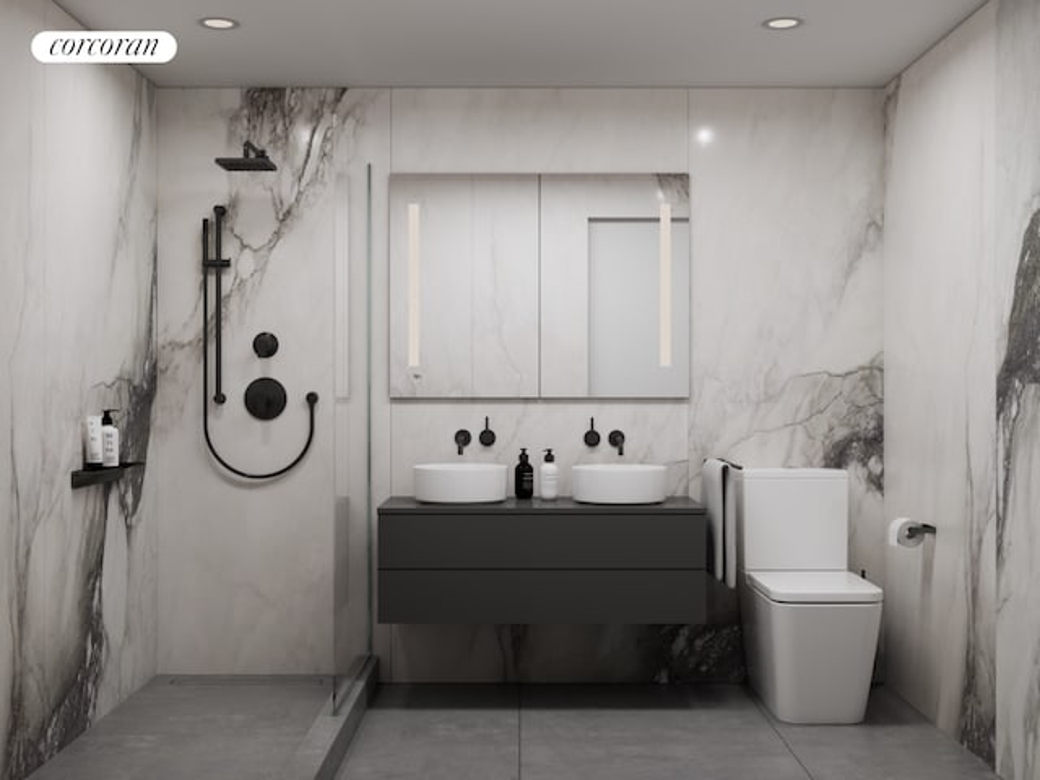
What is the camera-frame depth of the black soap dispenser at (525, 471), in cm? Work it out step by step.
Opposite edges: (524, 448), (524, 500)
True size parallel to the image plane ≈ 19.8 cm
Apparent size = 500 - 448 = 52 px
Focal length ≈ 1080 px
Distance = focal length * true size / apparent size = 1080 * 19.8 / 52 = 411.2 cm
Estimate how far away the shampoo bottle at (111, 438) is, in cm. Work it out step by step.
Opposite edges: (109, 409), (111, 467)
True size parallel to the image plane ≈ 19.2 cm
Apparent size = sqrt((111 - 109)^2 + (467 - 409)^2) = 58 px
Distance = focal length * true size / apparent size = 1080 * 19.2 / 58 = 357.5 cm
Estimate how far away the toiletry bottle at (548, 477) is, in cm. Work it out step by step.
Opposite edges: (548, 448), (548, 500)
True size parallel to the image plane ≈ 19.6 cm
Apparent size = 500 - 448 = 52 px
Distance = focal length * true size / apparent size = 1080 * 19.6 / 52 = 407.1 cm
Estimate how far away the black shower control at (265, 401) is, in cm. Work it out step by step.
Opposite edges: (265, 376), (265, 421)
True size parallel to the image plane ≈ 17.5 cm
Apparent size = 421 - 376 = 45 px
Distance = focal length * true size / apparent size = 1080 * 17.5 / 45 = 420.0 cm
